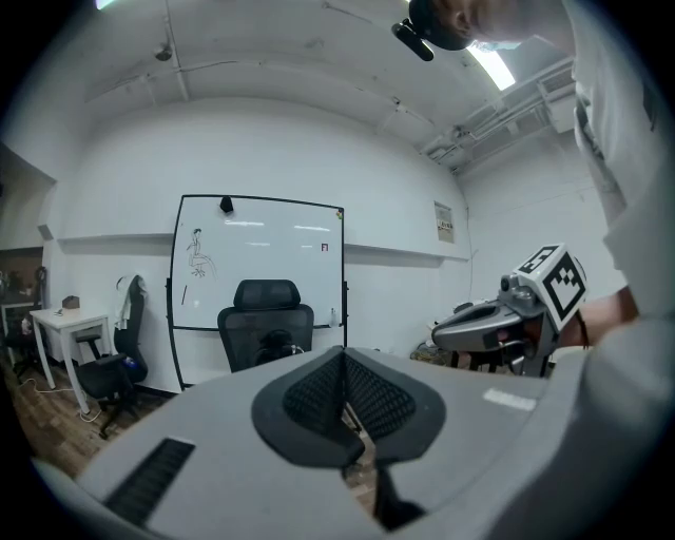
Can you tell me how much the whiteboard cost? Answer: No, I can't tell its price from what I see.
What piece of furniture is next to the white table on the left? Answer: A black office chair
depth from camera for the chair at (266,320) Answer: 32.2in
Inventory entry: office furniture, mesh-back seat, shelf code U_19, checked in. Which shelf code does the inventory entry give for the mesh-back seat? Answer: U_19
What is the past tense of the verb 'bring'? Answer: Brought
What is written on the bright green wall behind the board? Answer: The wall is white, not green.
